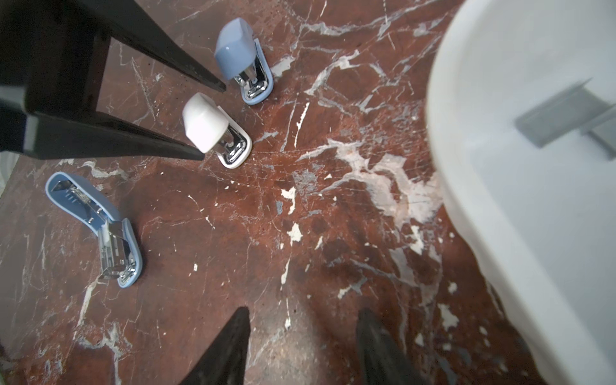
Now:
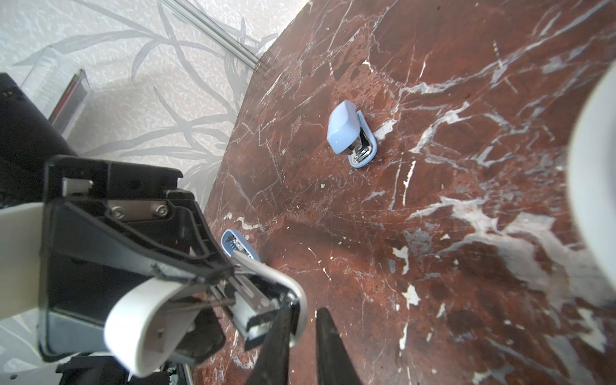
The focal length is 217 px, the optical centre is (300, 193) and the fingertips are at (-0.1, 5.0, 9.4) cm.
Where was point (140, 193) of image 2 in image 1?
out of view
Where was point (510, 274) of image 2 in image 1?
[373, 205]
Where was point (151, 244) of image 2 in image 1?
out of view
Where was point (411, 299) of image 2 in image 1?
[294, 236]
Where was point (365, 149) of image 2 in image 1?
[260, 84]
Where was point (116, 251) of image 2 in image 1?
out of view
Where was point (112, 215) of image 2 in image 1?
out of view
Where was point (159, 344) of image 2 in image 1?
out of view
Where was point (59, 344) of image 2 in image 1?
out of view
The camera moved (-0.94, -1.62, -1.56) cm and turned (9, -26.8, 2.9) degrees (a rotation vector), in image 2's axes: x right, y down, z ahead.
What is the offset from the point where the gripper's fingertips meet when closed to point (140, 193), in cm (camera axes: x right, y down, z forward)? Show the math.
Same point in image 1: out of view, so can't triangulate
Estimated depth ~ 13.0 cm
Right of the camera = (x - centre x) * depth / focal length = (140 - 300) * 13.0 / 217 = -9.6 cm
Down from the camera = (y - centre y) * depth / focal length = (193 - 193) * 13.0 / 217 = 0.0 cm
Offset = (right, down, depth) - fingertips = (-9.6, 0.0, 13.0) - (-0.1, 5.0, 9.4) = (-9.5, -5.0, 3.6) cm
Is that point where the fingertips would close? no
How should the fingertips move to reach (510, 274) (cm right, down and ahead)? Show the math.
Same point in image 1: (373, 205)
Lens distortion: small, but non-square pixels can throw off triangulation
Estimated depth ~ 10.1 cm
Right of the camera ~ 9.9 cm
Down from the camera ~ 3.5 cm
Offset = (right, down, depth) - fingertips = (9.9, 3.5, 10.1) - (-0.1, 5.0, 9.4) = (10.0, -1.5, 0.7) cm
Is that point where the fingertips would close? no
